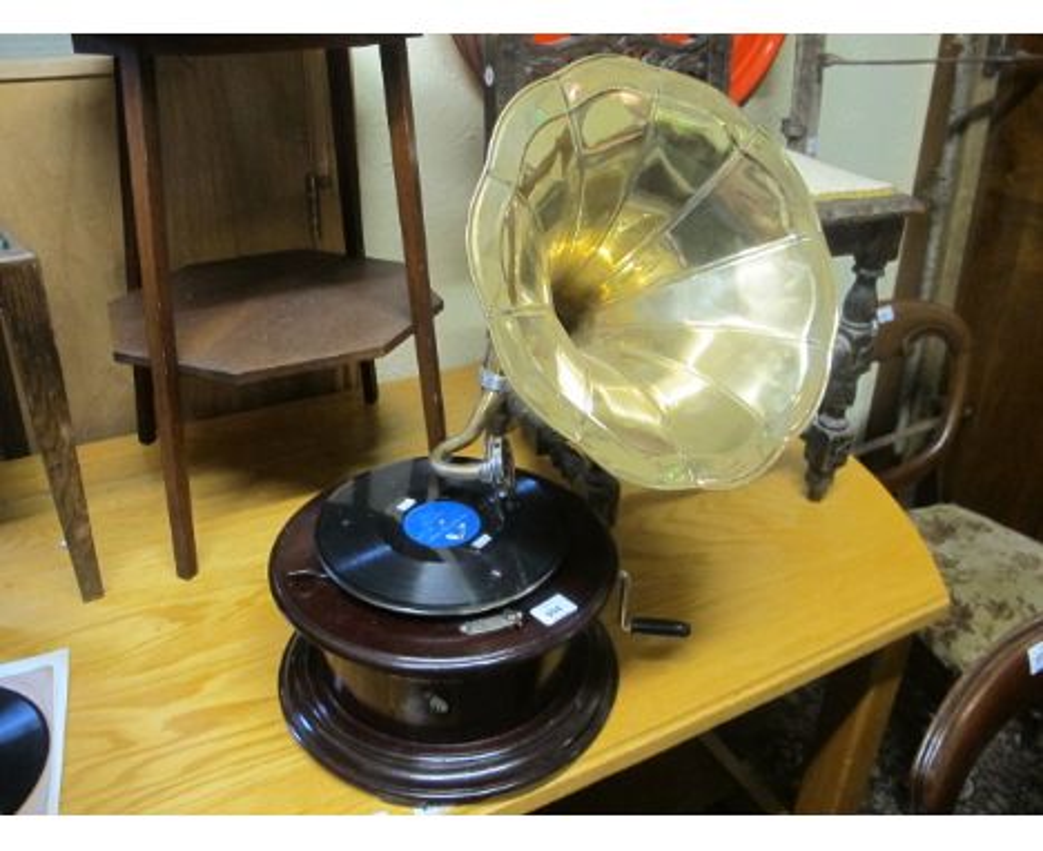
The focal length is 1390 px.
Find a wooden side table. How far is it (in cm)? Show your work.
Position in the image: (261, 286)
Opposite edges: (190, 575), (279, 36)
Apparent span = sqrt((279 - 190)^2 + (575 - 36)^2) = 546 px
True span: about 59.8 cm
Distance from the camera = focal length * true span / apparent span = 1390 * 59.8 / 546 = 152.2 cm
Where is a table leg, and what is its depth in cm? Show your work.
Position in the image: (157, 292)
Opposite edges: (134, 52), (183, 578)
Apparent span = sqrt((183 - 134)^2 + (578 - 52)^2) = 528 px
True span: about 52.5 cm
Distance from the camera = focal length * true span / apparent span = 1390 * 52.5 / 528 = 138.2 cm
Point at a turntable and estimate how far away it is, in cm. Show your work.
Position in the image: (618, 384)
Opposite edges: (371, 785), (732, 110)
Apparent span = sqrt((732 - 371)^2 + (785 - 110)^2) = 765 px
True span: about 75.4 cm
Distance from the camera = focal length * true span / apparent span = 1390 * 75.4 / 765 = 137.0 cm
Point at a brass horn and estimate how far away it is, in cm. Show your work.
Position in the image: (654, 275)
Opposite edges: (560, 74), (747, 480)
Apparent span = sqrt((747 - 560)^2 + (480 - 74)^2) = 447 px
True span: about 46.1 cm
Distance from the camera = focal length * true span / apparent span = 1390 * 46.1 / 447 = 143.4 cm
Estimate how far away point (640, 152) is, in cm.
145.3
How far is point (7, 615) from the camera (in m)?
1.49
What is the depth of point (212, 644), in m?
1.47
